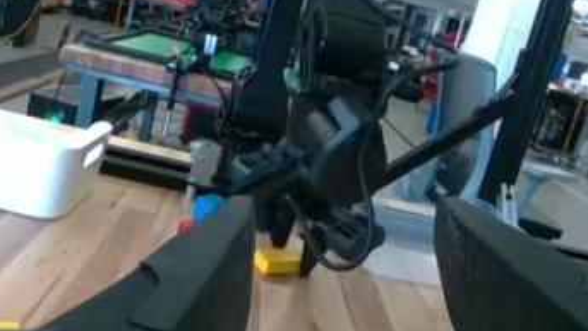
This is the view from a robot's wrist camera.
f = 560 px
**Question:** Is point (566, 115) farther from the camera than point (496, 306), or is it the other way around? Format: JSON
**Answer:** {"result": "point (566, 115)"}

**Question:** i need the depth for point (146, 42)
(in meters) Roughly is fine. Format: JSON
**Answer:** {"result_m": 2.0}

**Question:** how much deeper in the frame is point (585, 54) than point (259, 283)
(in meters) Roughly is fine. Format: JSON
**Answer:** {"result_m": 3.8}

